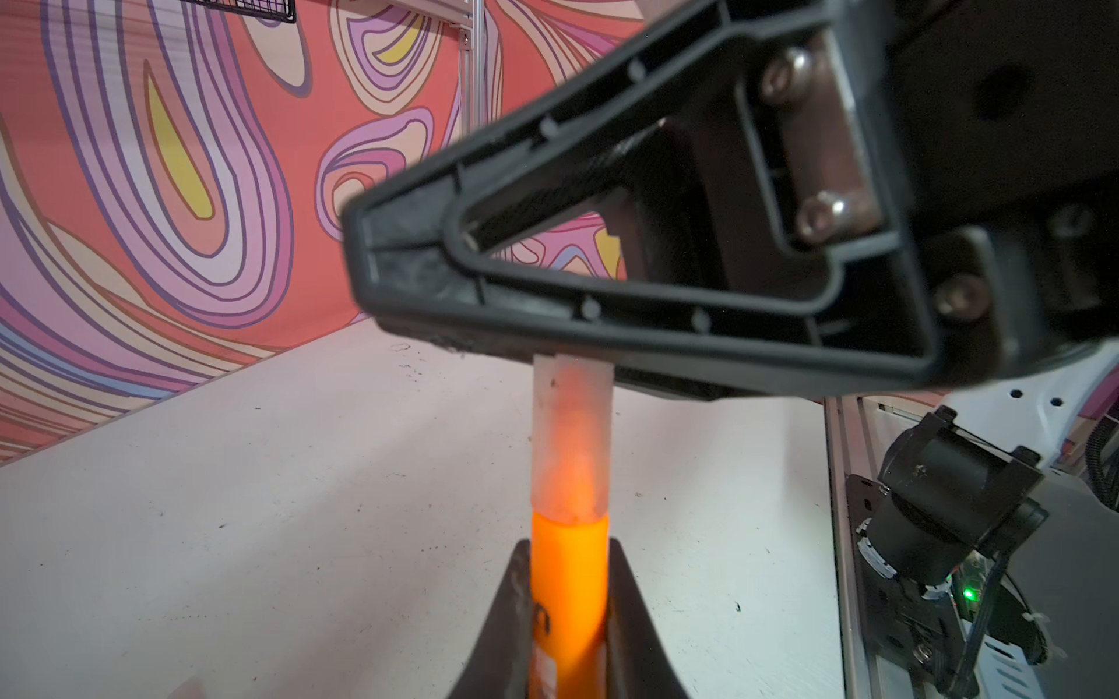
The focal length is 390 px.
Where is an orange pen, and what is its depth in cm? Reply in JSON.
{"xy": [569, 525], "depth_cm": 7.0}
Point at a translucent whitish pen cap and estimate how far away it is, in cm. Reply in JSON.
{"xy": [584, 438], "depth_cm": 7.1}
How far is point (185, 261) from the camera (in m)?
0.47
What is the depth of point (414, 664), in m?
0.27
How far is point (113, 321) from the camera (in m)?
0.43
